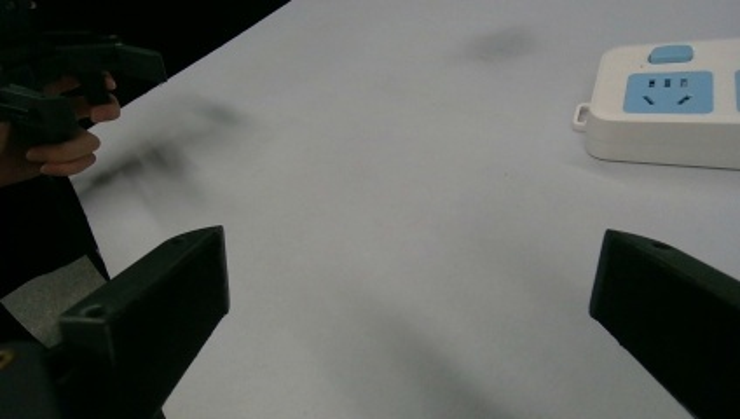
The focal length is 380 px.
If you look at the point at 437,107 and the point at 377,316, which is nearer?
the point at 377,316

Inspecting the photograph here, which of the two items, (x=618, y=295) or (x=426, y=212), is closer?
(x=618, y=295)

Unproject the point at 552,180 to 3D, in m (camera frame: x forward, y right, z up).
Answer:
(0.207, 0.100, 0.016)

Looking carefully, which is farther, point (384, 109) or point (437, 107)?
point (384, 109)

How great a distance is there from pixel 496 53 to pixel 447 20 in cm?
9.6

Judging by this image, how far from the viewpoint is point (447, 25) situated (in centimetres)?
37.0

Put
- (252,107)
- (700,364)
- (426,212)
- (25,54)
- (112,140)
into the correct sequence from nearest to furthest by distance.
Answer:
(700,364), (426,212), (25,54), (252,107), (112,140)

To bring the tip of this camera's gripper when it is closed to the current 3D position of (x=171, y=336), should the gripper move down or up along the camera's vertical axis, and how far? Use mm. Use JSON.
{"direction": "down", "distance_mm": 17}

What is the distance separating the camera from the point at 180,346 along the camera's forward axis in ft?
0.243

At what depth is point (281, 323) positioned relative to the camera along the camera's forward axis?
0.669 ft

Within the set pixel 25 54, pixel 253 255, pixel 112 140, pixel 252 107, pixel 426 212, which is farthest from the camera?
pixel 112 140

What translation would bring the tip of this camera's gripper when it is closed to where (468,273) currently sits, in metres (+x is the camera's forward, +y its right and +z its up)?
(0.075, 0.040, -0.025)

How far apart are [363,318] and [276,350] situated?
0.048 m

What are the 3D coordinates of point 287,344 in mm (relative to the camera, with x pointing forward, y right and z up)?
(195, -42, -70)

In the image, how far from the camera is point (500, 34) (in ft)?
1.073

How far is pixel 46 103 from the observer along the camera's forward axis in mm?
234

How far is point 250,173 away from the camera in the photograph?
309mm

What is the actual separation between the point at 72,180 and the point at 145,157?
0.305ft

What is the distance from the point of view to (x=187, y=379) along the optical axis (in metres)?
0.200

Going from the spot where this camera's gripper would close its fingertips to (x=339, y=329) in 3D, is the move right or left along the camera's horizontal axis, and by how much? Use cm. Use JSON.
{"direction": "left", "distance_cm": 2.4}

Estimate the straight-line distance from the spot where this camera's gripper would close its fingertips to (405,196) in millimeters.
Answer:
125

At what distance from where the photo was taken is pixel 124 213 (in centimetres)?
33.1

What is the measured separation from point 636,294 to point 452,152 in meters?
0.178

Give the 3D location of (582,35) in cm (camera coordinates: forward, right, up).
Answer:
(28.7, 16.2, 13.2)

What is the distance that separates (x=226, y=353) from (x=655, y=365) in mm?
191

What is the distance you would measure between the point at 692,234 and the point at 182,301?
0.652 feet

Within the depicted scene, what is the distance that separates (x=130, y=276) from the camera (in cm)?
6.9
